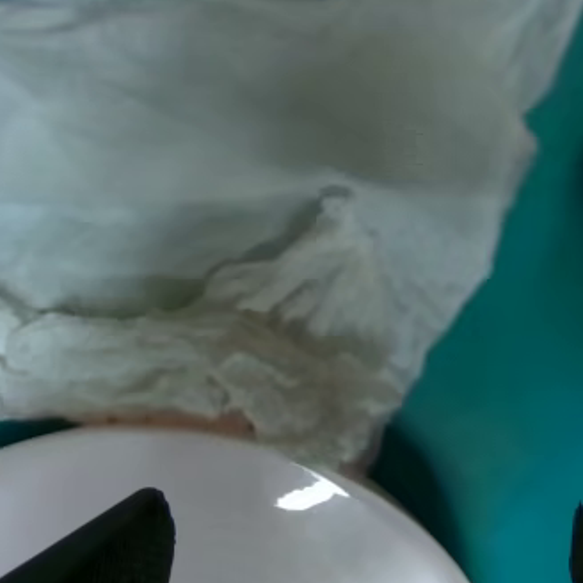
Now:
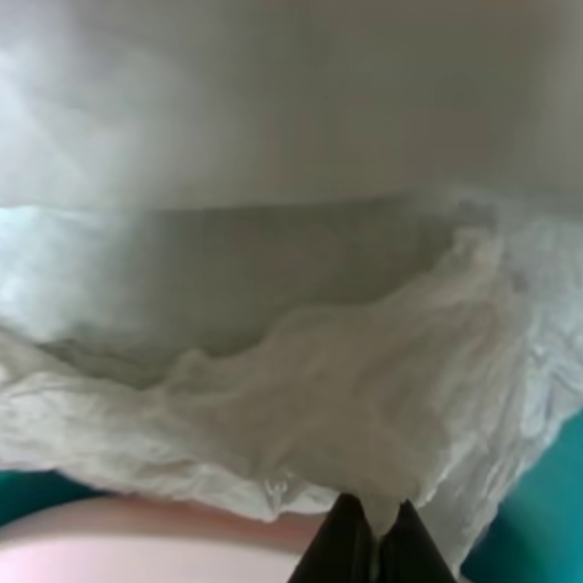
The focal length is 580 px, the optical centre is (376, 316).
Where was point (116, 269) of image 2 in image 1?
[104, 252]
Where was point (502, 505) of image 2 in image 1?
[390, 435]
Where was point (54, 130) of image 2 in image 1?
[68, 153]
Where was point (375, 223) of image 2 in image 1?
[286, 217]
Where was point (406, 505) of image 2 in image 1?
on the gripper
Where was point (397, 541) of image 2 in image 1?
on the gripper
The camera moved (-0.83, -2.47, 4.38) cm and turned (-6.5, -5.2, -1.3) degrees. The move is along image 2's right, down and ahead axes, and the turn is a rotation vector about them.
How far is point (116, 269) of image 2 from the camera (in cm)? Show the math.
Same point in image 1: (104, 252)
Lens distortion: small
Corrected for the turn = (104, 252) rotated by (6.5, 5.2, 1.3) degrees = (163, 182)
Shift in y = 182 - 269 = -87 px
Pixels from centre = 182 - 316 = -134 px
Depth = (focal length * move down - pixels from centre * move ahead) / shift = (580 * (-2.47) - (-134) * 4.38) / (-87) = (-1432.6 - (-586.92)) / (-87) = -845.68 / (-87) = 9.7 cm
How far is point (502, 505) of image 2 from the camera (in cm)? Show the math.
Same point in image 1: (390, 435)
Lens distortion: small
Corrected for the turn = (390, 435) rotated by (6.5, 5.2, 1.3) degrees = (440, 369)
Shift in y = 369 - 505 = -136 px
Pixels from centre = 369 - 316 = 53 px
Depth = (focal length * move down - pixels from centre * move ahead) / shift = (580 * (-2.47) - 53 * 4.38) / (-136) = (-1432.6 - 232.14) / (-136) = -1664.74 / (-136) = 12.2 cm
